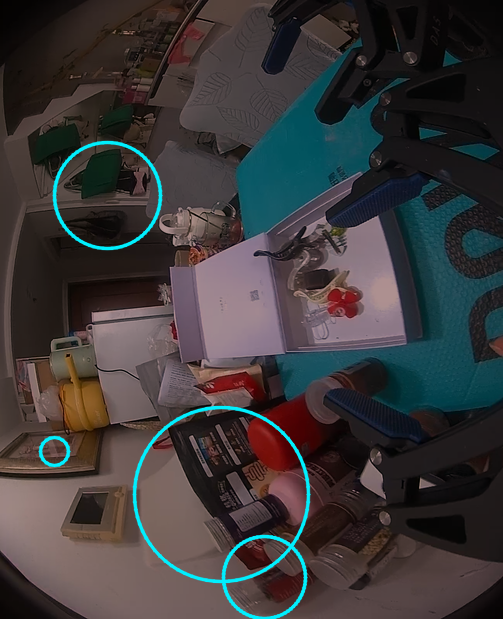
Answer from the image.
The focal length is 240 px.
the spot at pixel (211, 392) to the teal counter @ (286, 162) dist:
52.7 cm
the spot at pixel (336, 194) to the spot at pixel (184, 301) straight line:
39.4 cm
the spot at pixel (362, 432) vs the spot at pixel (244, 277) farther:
the spot at pixel (244, 277)
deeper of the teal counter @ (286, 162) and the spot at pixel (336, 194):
the teal counter @ (286, 162)
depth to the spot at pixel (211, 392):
50.7 cm
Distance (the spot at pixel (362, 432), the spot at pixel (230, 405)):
43.8 cm
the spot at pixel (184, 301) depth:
52.9 cm
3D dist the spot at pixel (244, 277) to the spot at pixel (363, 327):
23.8 cm
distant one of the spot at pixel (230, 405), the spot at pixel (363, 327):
the spot at pixel (230, 405)
